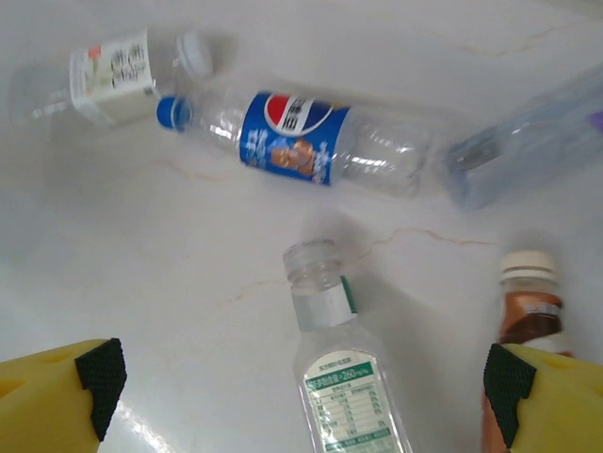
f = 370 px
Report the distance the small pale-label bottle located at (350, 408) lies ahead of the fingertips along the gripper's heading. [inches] 2.7 inches
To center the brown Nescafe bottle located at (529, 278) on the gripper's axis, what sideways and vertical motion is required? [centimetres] right: 14.2 centimetres; down: 6.1 centimetres
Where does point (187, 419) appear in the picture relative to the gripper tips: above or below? below
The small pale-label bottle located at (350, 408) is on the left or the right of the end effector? right
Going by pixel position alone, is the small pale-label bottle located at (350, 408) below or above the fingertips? below
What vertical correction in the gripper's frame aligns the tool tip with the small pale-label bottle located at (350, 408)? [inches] down: 4.3 inches
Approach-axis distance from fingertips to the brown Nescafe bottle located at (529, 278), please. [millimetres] 125 millimetres
